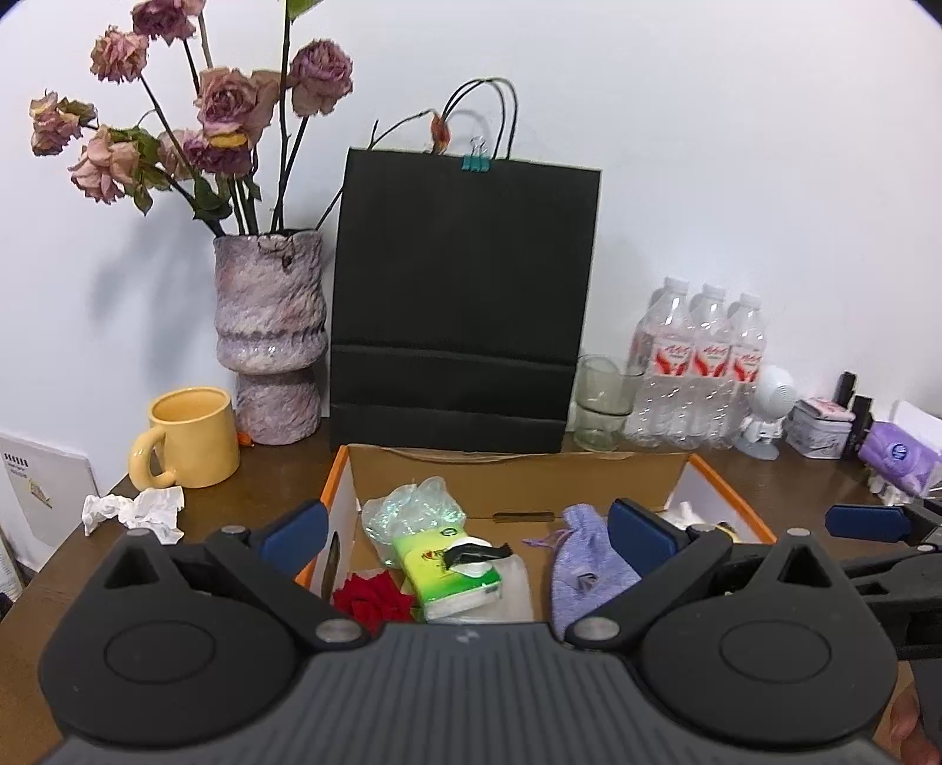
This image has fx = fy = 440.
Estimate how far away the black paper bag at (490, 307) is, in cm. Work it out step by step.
Physical size ≈ 25.1 cm
Opposite edges: (333, 296), (584, 315)
Size in pixels = sqrt((584 - 333)^2 + (315 - 296)^2) = 252 px
Distance = focal length * physical size / size in pixels = 440 * 25.1 / 252 = 43.8 cm
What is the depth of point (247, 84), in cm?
25.4
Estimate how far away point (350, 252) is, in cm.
40.6
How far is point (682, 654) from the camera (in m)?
0.049
